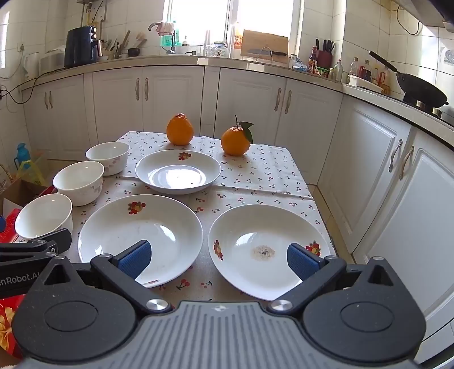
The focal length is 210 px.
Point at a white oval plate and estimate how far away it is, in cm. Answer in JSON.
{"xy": [249, 238], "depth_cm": 32.6}
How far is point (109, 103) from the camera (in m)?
1.154
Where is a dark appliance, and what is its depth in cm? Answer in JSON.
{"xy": [82, 50], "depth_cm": 95.5}
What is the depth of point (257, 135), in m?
1.245
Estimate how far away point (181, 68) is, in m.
1.035
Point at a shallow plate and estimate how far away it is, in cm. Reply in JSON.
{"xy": [180, 172], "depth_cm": 47.8}
